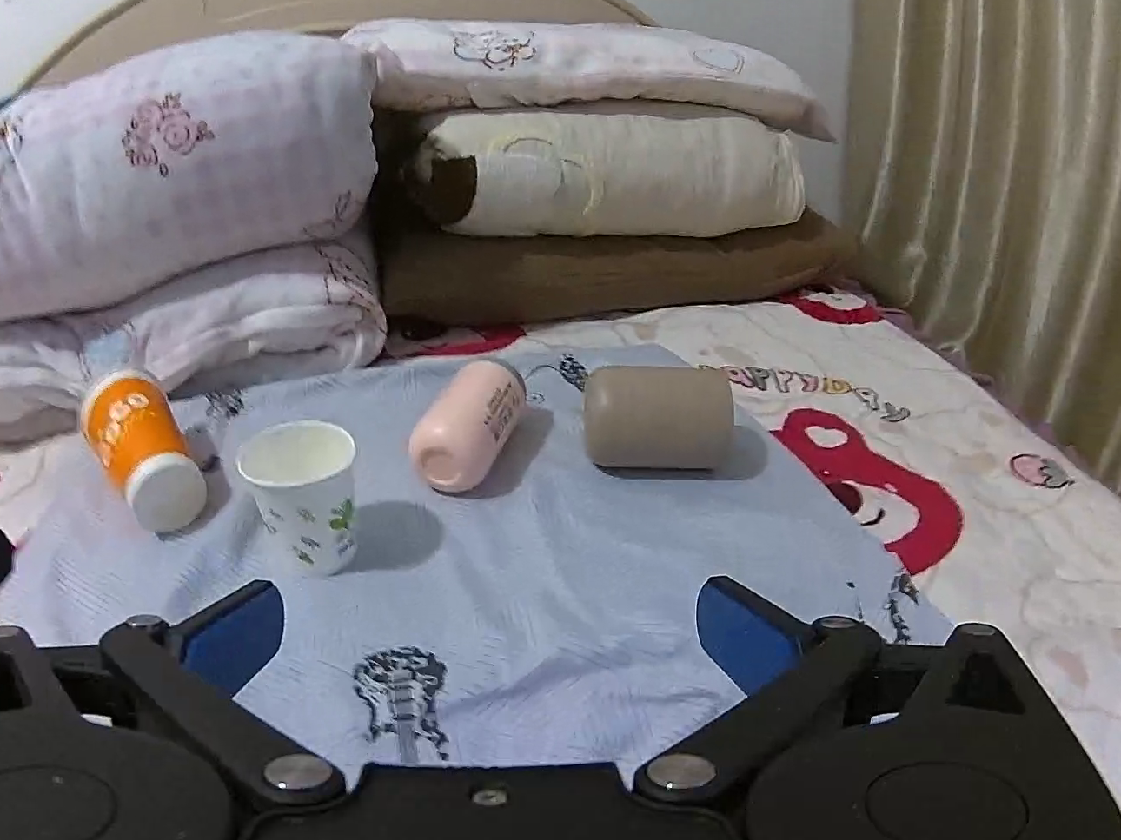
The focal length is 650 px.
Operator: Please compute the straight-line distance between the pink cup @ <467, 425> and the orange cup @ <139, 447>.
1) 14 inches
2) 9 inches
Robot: 2
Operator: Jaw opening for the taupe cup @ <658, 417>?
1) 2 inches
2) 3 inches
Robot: 2
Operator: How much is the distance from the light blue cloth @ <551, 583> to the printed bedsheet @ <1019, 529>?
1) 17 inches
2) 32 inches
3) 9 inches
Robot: 1
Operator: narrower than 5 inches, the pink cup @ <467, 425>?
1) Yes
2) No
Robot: 1
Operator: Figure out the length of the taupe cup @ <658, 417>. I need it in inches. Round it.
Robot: 4 inches.
